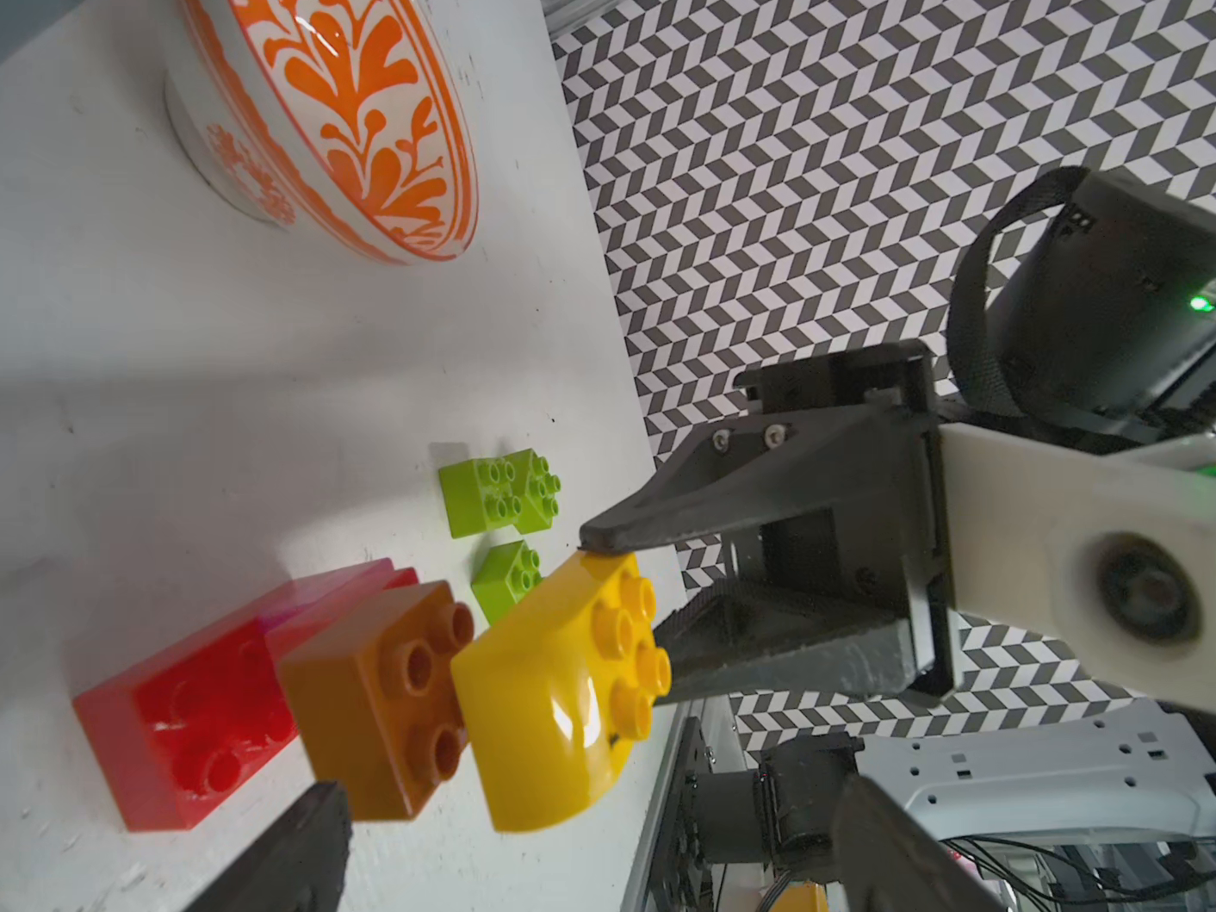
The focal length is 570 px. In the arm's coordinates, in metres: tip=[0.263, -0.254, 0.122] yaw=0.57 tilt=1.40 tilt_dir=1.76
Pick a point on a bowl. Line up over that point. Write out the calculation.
Bowl: at (224, 117)
Going straight down, the gripper lands at: (551, 795)
Offset right in the image: about -0.078 m
Offset up in the image: about 0.136 m
Image right, in the arm's axes = (cos(yaw), sin(yaw)) = (cos(0.57), sin(0.57)) = (0.842, 0.540)
Image up, in the arm's axes = (-sin(yaw), cos(yaw)) = (-0.540, 0.842)
Move = offset right * image right + offset up * image up = -0.078 * (0.842, 0.540) + 0.136 * (-0.540, 0.842) = (-0.139, 0.072) m
New position = tip + move = (0.263, -0.254) + (-0.139, 0.072) = (0.124, -0.182) m
Length of the move = sqrt((-0.139)^2 + 0.072^2) = 0.157 m
Lined up before the move (within 0.02 m)? 0.157 >= 0.02, so no
